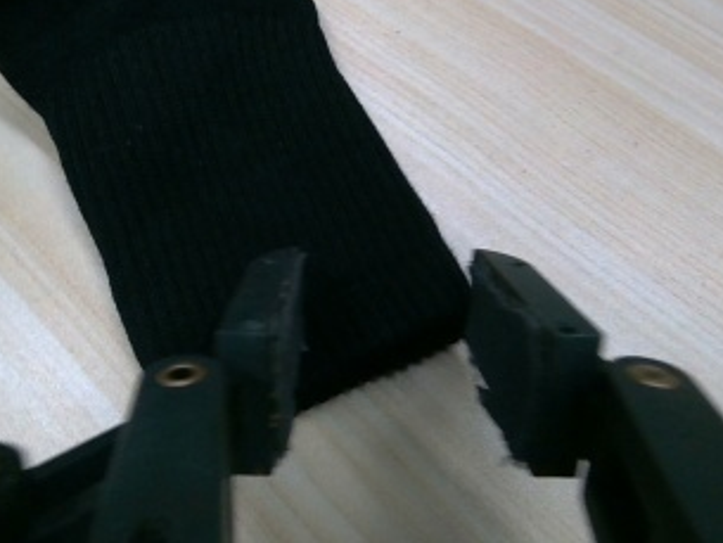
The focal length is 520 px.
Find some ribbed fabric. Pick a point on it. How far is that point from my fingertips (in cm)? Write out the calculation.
Where the fingertips would meet: at (381, 288), depth ≈ 11.2 cm
Ribbed fabric: at (228, 160), depth ≈ 11.2 cm
Forward = object depth − fingertip depth = 11.2 − 11.2 = 0.0 cm
Right of the fingertips ≈ -3.3 cm
Down from the fingertips ≈ -2.8 cm
Distance = √(forward² + right² + down²) = √(0.0² + (-3.3)² + (-2.8)²) = 4.3 cm
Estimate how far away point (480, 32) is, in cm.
14.8
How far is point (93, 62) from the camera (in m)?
0.126
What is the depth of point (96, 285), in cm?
11.4
